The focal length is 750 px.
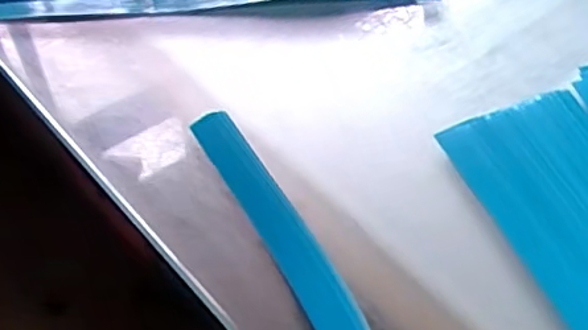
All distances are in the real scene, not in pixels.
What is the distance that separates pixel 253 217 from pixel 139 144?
10.5 centimetres

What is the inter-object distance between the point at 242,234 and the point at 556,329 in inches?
6.88

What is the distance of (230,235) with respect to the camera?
41.5cm

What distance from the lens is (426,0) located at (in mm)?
559

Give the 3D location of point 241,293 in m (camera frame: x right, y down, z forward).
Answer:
(-0.027, 0.066, 0.385)

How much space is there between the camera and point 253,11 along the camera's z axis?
0.56 m

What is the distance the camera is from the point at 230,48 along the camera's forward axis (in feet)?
1.71

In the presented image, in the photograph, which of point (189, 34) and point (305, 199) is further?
point (189, 34)

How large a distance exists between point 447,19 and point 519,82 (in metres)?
0.08

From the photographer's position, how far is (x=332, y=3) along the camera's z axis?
55.8cm

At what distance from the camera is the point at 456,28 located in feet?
1.77

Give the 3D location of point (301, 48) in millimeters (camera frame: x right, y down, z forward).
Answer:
(6, -78, 507)

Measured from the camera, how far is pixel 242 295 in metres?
0.39

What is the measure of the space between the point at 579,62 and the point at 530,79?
4.2cm

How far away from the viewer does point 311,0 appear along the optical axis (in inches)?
22.11

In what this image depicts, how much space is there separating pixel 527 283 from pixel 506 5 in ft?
0.79

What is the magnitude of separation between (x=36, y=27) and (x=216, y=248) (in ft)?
0.85

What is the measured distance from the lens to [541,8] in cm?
55.5

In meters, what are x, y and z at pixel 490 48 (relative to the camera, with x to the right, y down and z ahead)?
(0.138, -0.082, 0.527)
